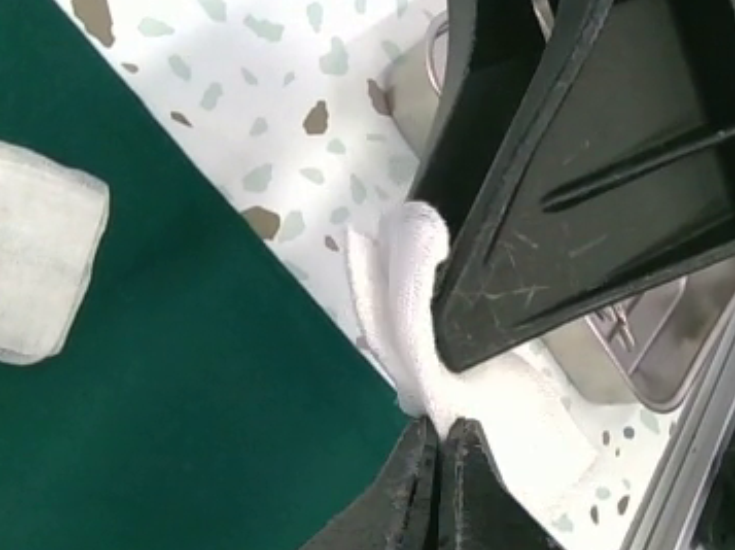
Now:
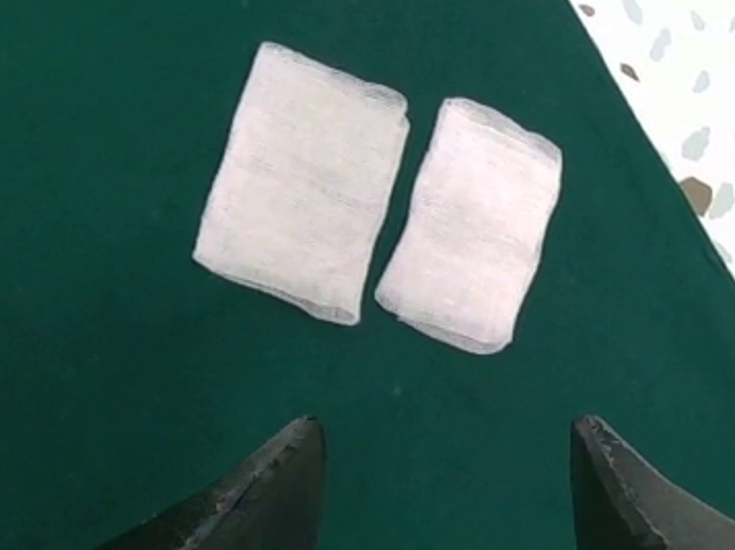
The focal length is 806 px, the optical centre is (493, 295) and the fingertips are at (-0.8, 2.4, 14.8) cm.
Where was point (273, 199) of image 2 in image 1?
out of view
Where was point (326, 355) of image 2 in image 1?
out of view
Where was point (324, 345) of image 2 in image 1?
out of view
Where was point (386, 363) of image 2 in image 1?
out of view
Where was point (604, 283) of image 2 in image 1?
[165, 299]
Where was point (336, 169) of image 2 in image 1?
out of view
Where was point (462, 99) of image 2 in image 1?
out of view
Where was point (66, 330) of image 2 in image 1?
out of view
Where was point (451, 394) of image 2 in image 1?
out of view
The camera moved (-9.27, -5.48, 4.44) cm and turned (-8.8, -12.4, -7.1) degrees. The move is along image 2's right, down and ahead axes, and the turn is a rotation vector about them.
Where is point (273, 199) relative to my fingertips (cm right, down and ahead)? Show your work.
In image 1: out of view, so can't triangulate
Depth ~ 22.3 cm
Right of the camera = (x - centre x) * depth / focal length = (273 - 493) * 22.3 / 806 = -6.1 cm
Down from the camera = (y - centre y) * depth / focal length = (199 - 295) * 22.3 / 806 = -2.7 cm
From the fingertips = (right, down, depth) - fingertips = (-6.1, -2.7, 22.3) - (-0.8, 2.4, 14.8) = (-5.3, -5.1, 7.5) cm
Between the fingers? no
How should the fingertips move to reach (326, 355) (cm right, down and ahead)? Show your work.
In image 1: out of view, so can't triangulate
Depth ~ 23.2 cm
Right of the camera = (x - centre x) * depth / focal length = (326 - 493) * 23.2 / 806 = -4.8 cm
Down from the camera = (y - centre y) * depth / focal length = (355 - 295) * 23.2 / 806 = 1.7 cm
From the fingertips = (right, down, depth) - fingertips = (-4.8, 1.7, 23.2) - (-0.8, 2.4, 14.8) = (-4.0, -0.7, 8.4) cm
Between the fingers? no
